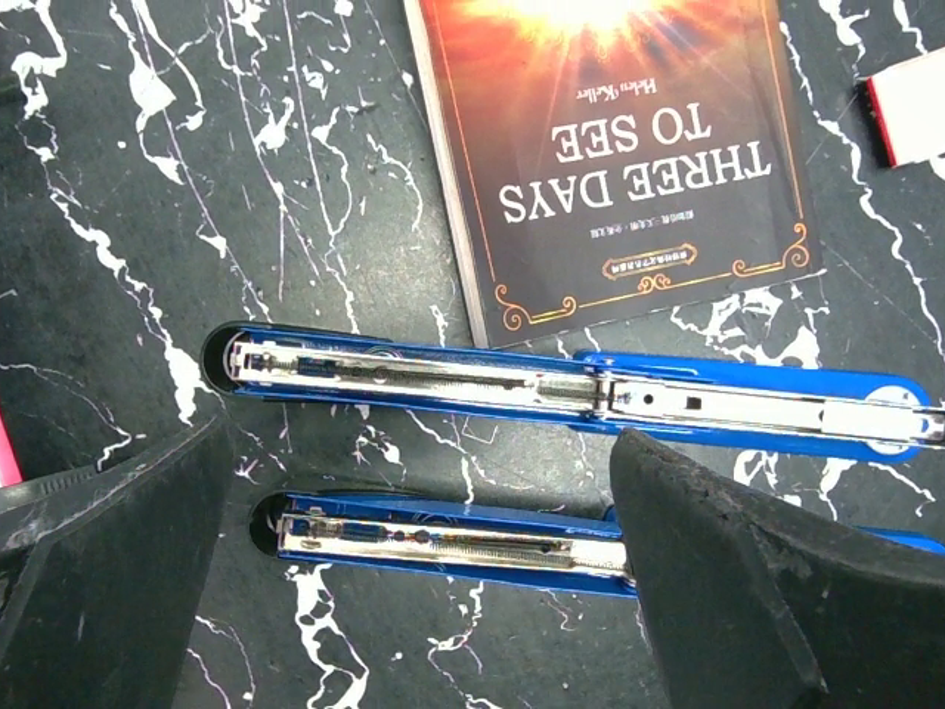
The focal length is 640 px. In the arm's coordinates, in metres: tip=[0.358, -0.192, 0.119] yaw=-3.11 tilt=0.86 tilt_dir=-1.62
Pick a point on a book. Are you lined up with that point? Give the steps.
Book: at (610, 107)
Where the gripper would land if lowered straight down: (398, 406)
Gap right in the picture ≈ 0.082 m
Gap up in the picture ≈ 0.112 m
Picture right, in the arm's axes = (cos(yaw), sin(yaw)) = (cos(-3.11), sin(-3.11)) = (-1.000, -0.032)
Picture up, in the arm's axes = (-sin(yaw), cos(yaw)) = (0.032, -1.000)
Move = gap right * picture right + gap up * picture up = 0.082 * (-1.000, -0.032) + 0.112 * (0.032, -1.000) = (-0.078, -0.115) m
Goal = tip + move = (0.358, -0.192) + (-0.078, -0.115) = (0.280, -0.307) m
Distance to move = sqrt((-0.078)^2 + (-0.115)^2) = 0.139 m
Lined up (within 0.02 m)? 0.139 >= 0.02, so no
